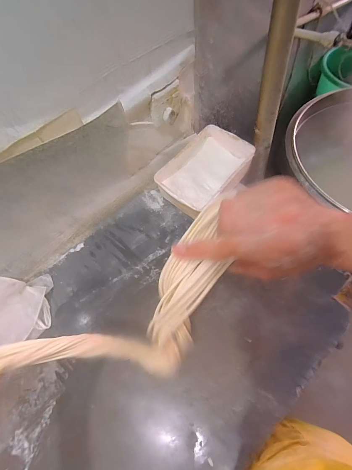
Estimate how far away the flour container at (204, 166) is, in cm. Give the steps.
Endpoints: (171, 203), (240, 138)
Actual size ≈ 28.9 cm
Apparent size = √((240 - 171)² + (203 - 138)²) = 95 px
Focal length ≈ 260 px
Distance from the camera = focal length × actual size / apparent size = 260 × 28.9 / 95 = 79.1 cm
